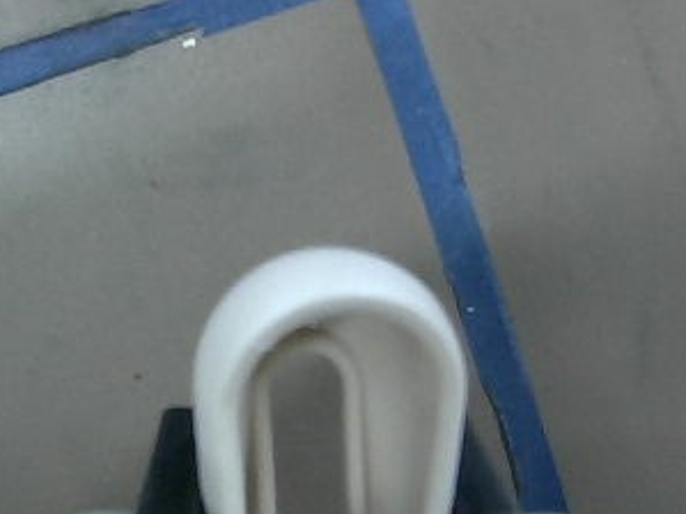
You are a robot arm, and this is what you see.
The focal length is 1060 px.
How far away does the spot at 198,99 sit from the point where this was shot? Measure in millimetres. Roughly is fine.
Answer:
about 218 mm
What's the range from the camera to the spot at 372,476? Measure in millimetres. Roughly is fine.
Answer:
about 148 mm
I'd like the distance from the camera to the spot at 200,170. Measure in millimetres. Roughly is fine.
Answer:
about 218 mm
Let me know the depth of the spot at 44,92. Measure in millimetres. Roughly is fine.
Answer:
about 215 mm
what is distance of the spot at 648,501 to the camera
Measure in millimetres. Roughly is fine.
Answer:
about 231 mm
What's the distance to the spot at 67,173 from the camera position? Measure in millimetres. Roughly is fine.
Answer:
about 216 mm
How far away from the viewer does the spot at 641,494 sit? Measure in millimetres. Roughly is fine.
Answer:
about 231 mm
